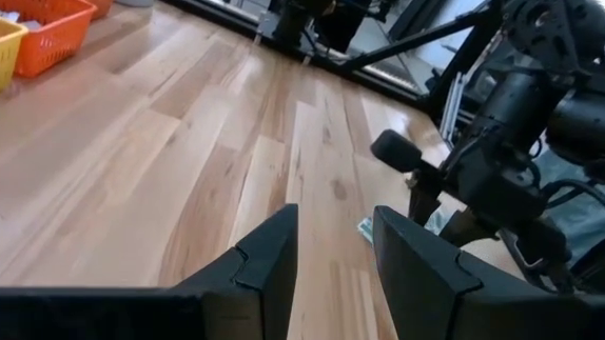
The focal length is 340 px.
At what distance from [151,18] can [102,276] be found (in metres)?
0.50

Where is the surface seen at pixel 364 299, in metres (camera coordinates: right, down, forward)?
(0.053, 0.111, 0.292)

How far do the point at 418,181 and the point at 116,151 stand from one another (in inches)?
11.04

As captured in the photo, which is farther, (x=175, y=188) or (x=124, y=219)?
(x=175, y=188)

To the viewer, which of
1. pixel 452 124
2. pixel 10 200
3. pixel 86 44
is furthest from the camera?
pixel 452 124

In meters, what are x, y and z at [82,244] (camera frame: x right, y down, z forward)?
(-0.150, 0.051, 0.233)

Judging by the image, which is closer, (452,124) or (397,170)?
(397,170)

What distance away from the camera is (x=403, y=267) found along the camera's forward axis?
0.08 metres

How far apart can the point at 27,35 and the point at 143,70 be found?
14.5cm

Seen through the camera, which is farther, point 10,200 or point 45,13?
point 45,13

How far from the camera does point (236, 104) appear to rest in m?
0.47

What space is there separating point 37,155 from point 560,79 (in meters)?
0.42

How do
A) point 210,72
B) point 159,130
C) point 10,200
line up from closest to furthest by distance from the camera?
point 10,200 < point 159,130 < point 210,72

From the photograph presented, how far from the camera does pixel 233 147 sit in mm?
388

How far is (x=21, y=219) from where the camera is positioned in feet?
0.76

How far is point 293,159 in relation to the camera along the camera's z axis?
0.42 metres

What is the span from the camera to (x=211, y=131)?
1.296ft

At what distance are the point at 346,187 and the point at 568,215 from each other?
2346 mm

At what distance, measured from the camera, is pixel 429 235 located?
3.24 inches

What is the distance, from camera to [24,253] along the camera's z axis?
0.704 feet

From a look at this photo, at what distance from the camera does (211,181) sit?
33.1cm

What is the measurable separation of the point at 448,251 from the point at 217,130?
0.36 meters

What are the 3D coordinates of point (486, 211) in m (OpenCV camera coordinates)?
(0.144, 0.032, 0.264)
